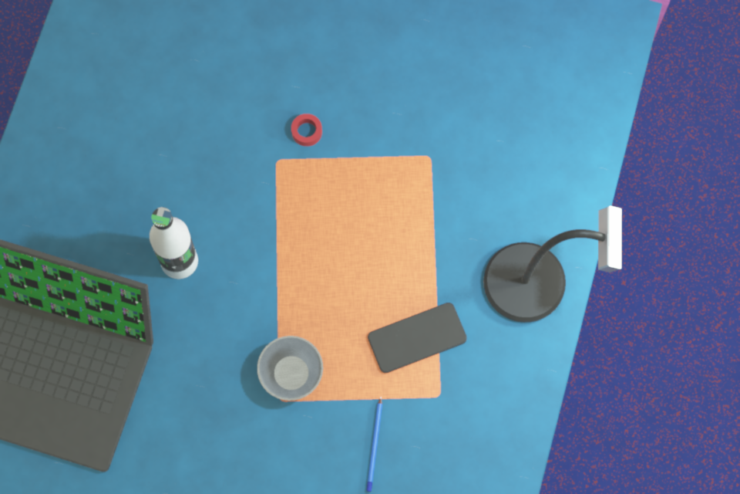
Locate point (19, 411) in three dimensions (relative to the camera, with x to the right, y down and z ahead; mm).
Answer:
(-543, 254, 2498)

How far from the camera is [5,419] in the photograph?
249.4cm

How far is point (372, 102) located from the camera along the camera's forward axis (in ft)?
8.721

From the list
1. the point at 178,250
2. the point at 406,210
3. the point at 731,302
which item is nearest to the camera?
the point at 178,250

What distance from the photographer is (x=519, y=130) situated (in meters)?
2.645

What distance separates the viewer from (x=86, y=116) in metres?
2.650

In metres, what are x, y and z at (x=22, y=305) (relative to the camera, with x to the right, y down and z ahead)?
(-0.548, 0.092, 2.542)

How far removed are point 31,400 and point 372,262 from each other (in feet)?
1.894

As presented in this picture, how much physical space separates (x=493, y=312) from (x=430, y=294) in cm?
10.4

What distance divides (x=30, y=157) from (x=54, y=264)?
31.4cm

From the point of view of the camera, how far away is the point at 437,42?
8.822 ft

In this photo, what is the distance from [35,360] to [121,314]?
173 mm

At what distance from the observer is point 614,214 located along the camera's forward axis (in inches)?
91.34

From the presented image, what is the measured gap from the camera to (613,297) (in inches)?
131.24

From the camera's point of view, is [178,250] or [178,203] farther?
[178,203]

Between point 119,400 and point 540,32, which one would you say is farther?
point 540,32

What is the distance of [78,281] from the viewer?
7.895 ft

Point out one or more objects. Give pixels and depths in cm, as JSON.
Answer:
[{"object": "phone", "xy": [417, 337], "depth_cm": 253.6}]
